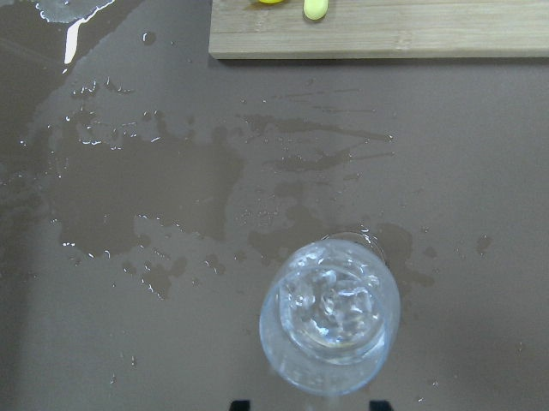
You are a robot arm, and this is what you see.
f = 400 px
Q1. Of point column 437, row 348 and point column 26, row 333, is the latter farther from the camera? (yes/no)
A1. Yes

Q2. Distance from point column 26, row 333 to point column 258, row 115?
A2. roughly 37.8 cm

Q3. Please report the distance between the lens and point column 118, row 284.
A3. Somewhere near 44.0 cm.

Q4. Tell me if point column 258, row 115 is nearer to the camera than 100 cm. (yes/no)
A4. Yes

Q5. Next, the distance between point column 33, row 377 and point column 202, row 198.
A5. About 30.2 cm.

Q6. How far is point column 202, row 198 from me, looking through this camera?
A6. Its depth is about 41.6 cm.

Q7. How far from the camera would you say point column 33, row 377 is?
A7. About 46.8 cm.

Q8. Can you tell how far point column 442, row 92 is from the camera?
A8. 35.9 cm.

